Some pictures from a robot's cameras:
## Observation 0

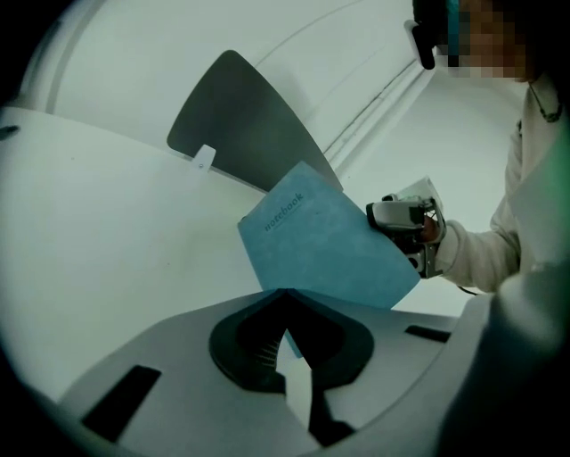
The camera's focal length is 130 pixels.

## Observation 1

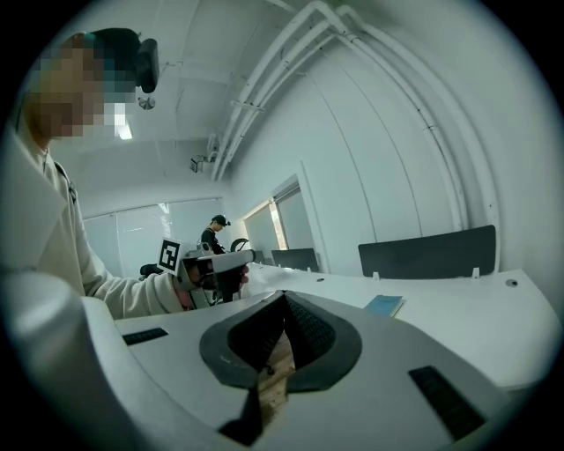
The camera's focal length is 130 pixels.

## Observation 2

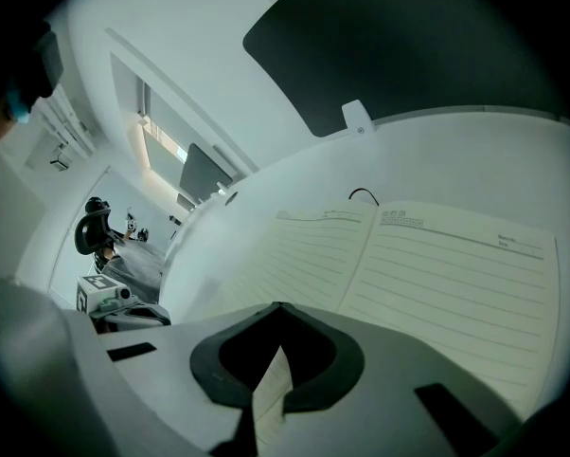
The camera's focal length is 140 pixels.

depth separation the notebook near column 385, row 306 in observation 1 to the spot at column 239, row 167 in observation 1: 206.1 cm.
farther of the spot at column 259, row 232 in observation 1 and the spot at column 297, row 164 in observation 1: The spot at column 259, row 232 in observation 1.
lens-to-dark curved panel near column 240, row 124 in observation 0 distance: 26.3 cm.
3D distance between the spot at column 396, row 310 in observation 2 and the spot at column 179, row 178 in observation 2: 201.7 cm.
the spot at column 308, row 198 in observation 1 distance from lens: 126.6 cm.
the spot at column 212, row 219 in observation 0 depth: 20.6 cm.
